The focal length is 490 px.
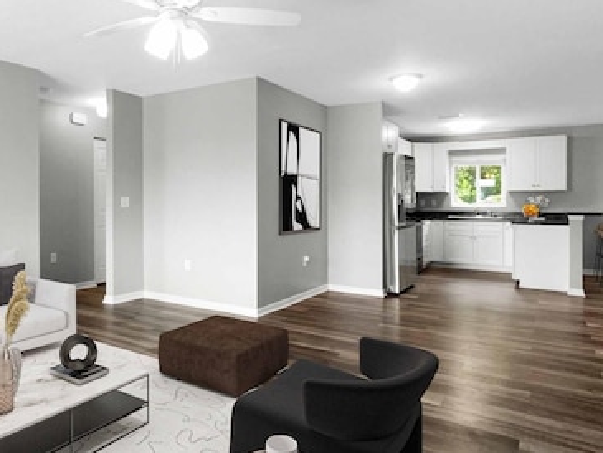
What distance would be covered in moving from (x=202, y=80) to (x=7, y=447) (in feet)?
14.7

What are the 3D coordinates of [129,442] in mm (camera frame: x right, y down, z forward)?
(-929, 1165, 2437)

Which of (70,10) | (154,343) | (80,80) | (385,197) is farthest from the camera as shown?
(385,197)

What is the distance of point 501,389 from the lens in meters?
3.51

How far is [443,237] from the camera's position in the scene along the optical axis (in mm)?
10294

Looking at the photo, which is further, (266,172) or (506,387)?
(266,172)

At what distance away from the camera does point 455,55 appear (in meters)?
5.06

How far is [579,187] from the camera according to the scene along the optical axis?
31.3ft

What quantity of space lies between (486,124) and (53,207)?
289 inches

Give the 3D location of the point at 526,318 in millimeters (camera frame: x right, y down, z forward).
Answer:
(2450, 1055, 5776)

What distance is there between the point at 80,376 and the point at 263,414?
107 centimetres

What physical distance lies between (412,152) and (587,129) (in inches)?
115

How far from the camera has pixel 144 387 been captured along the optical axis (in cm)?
314

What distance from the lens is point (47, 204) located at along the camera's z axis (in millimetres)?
6369

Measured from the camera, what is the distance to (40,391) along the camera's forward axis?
2.23 metres

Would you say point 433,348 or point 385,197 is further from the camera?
point 385,197

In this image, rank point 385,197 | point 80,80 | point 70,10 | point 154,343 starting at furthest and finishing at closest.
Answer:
point 385,197
point 80,80
point 154,343
point 70,10

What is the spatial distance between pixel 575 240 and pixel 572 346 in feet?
10.3

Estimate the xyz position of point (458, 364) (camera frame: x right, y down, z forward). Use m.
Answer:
(1.22, 1.12, 4.03)

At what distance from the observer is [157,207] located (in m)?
6.28

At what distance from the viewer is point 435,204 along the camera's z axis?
10.9 meters

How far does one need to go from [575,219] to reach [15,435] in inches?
293

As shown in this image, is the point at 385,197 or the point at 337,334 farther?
the point at 385,197
